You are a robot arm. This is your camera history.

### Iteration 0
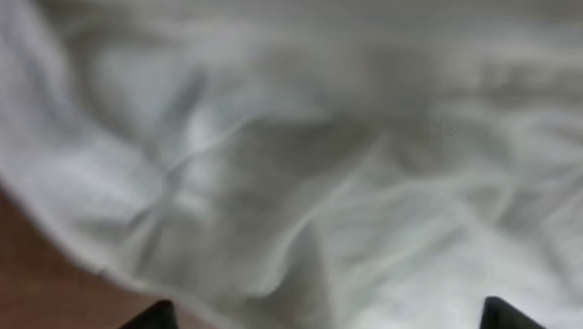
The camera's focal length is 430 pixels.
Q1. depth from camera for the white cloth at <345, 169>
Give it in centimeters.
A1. around 10 centimetres

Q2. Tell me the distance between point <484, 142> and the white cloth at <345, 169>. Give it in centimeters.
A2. around 4 centimetres


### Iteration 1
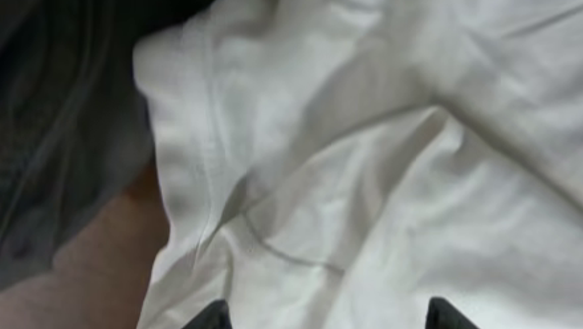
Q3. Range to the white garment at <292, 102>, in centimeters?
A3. around 14 centimetres

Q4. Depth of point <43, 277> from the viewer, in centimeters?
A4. around 17 centimetres

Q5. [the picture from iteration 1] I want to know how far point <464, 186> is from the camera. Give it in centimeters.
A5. around 14 centimetres


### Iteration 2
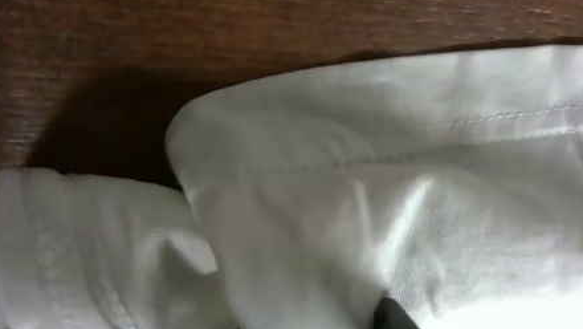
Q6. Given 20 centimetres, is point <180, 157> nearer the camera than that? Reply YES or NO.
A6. YES

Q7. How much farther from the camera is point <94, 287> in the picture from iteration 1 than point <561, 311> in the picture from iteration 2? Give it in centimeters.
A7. 8 centimetres

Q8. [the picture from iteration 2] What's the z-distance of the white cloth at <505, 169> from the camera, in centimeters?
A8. around 10 centimetres

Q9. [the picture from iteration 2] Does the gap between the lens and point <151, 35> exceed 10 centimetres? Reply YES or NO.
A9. NO

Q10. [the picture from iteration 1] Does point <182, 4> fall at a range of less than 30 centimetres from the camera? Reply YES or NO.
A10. YES

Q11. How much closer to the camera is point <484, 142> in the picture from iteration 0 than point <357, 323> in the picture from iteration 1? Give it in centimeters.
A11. 5 centimetres

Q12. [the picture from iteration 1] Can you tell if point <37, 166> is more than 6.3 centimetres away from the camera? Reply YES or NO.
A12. YES

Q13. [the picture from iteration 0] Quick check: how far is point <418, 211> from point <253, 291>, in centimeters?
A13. around 5 centimetres

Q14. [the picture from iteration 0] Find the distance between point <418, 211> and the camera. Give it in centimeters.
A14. around 11 centimetres

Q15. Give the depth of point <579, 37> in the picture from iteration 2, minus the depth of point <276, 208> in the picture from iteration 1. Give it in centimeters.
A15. -5 centimetres

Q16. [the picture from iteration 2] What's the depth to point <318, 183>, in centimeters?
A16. around 9 centimetres

